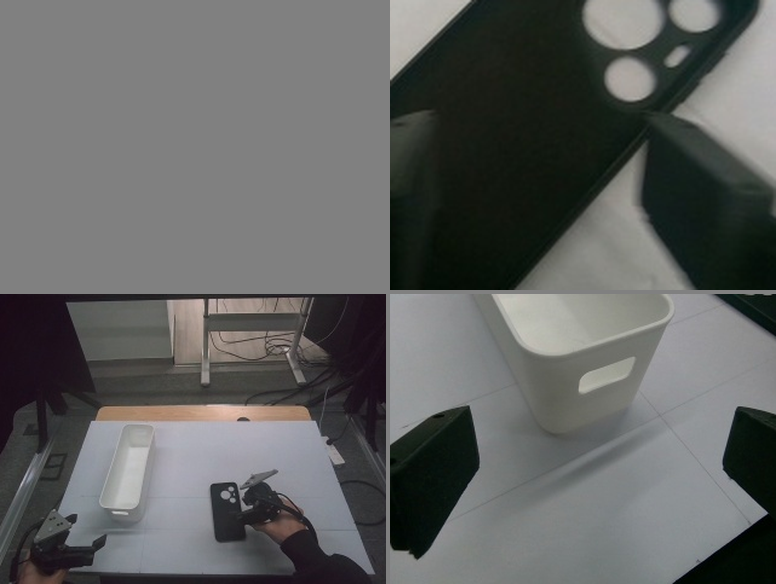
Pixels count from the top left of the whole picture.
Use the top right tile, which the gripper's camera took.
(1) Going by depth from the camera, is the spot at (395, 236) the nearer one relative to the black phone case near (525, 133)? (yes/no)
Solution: Yes.
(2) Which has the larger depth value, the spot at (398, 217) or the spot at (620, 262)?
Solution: The spot at (620, 262) is deeper.
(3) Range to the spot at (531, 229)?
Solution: I'd estimate 14.8 centimeters.
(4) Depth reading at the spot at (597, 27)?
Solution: Approximately 16.8 centimeters.
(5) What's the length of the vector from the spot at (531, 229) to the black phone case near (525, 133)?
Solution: 3.3 centimeters or so.
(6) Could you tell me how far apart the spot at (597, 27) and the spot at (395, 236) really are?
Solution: Looks like 12.0 centimeters.
